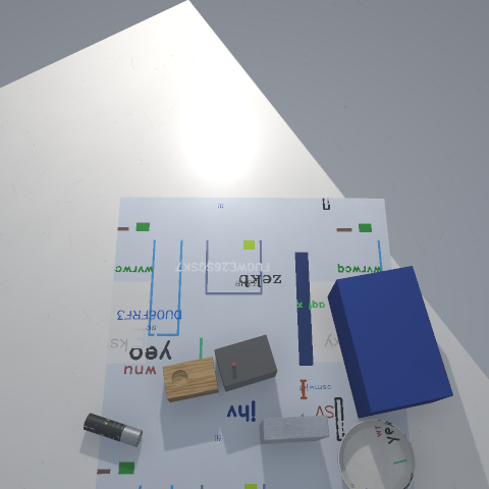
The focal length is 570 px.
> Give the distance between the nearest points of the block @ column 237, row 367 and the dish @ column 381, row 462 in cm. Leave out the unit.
11.2
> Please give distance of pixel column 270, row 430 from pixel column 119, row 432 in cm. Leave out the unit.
19.9
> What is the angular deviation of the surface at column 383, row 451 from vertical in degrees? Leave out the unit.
90
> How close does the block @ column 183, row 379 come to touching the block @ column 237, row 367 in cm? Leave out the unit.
0.4
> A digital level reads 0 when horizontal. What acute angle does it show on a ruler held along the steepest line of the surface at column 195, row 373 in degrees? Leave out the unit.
0
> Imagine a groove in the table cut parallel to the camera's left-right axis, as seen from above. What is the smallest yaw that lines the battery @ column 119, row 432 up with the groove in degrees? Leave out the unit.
18
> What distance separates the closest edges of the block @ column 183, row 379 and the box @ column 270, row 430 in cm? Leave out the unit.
6.6
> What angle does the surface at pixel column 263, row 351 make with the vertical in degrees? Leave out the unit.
90
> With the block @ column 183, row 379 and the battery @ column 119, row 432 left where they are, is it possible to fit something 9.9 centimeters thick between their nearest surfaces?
no
